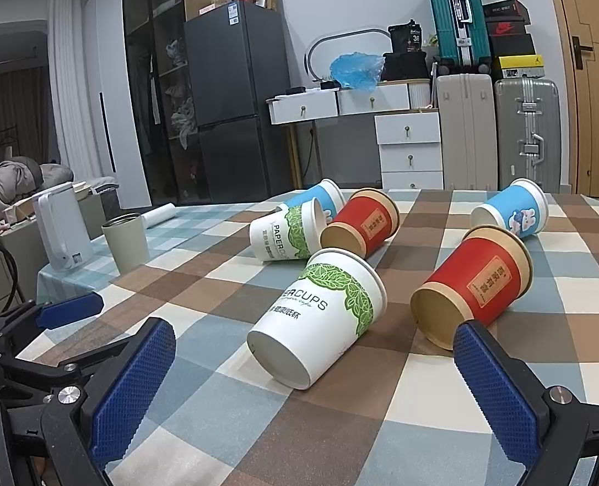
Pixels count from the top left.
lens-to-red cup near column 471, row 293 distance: 8.0 inches
